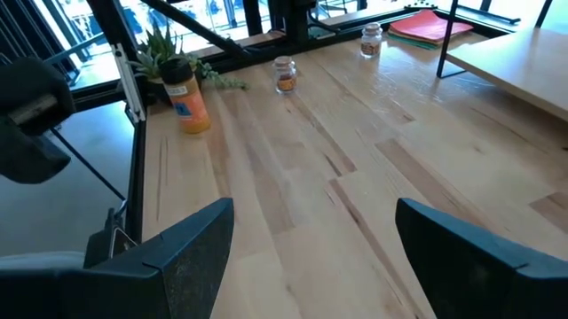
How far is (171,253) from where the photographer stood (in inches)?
2.52

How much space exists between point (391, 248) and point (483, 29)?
59.7cm

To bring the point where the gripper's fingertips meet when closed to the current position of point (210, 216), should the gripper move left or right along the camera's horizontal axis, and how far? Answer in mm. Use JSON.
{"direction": "left", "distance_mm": 34}

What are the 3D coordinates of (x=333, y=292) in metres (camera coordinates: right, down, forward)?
(0.040, 0.120, 0.261)

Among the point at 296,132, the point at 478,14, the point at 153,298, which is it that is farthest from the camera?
the point at 478,14

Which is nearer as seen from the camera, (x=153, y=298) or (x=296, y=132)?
(x=153, y=298)

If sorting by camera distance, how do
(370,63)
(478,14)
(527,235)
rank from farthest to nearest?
1. (478,14)
2. (370,63)
3. (527,235)

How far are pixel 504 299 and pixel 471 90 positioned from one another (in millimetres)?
511

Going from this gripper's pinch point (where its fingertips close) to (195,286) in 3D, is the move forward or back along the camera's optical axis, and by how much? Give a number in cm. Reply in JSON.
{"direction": "back", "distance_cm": 3.4}

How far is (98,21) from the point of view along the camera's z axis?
500mm

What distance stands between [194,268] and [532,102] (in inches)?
18.51

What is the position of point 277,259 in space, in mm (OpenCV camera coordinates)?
(-12, 100, 293)

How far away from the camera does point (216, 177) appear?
39.1cm

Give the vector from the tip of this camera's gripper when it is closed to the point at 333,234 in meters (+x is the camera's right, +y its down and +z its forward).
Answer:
(0.036, 0.060, 0.197)

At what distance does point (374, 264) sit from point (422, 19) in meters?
0.648

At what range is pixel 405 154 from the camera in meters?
0.383

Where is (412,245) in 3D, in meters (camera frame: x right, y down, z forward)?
(0.040, 0.028, 0.094)

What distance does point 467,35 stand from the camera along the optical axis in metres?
0.631

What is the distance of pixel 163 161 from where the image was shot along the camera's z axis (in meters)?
0.431

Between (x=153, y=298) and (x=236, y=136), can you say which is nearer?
(x=153, y=298)

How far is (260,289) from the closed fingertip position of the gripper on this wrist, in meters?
0.196

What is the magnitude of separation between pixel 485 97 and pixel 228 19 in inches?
131.53

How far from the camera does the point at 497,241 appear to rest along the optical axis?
0.230 ft

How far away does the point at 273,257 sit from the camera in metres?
0.294

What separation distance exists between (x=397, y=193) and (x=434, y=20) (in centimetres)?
55.0

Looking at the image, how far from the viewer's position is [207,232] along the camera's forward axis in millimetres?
80

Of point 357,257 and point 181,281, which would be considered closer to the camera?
point 181,281
